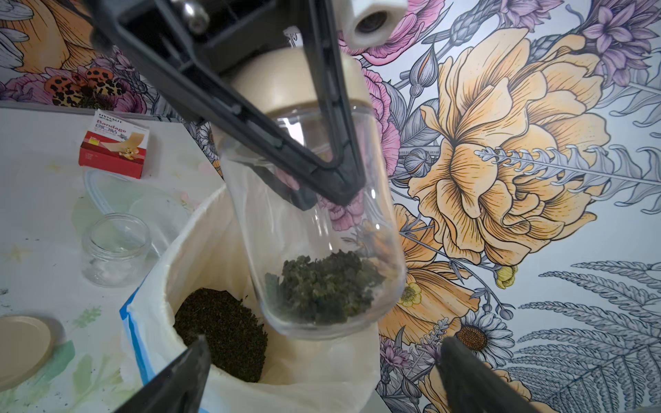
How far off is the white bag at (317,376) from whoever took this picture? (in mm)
289 mm.
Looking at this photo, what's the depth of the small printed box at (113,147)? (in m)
About 0.504 m from the camera.
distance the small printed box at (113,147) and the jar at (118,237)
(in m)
Roughly 0.198 m in a straight line.
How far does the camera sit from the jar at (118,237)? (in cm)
The depth is 44.4 cm.
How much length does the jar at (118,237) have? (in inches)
Probably 5.6 in.
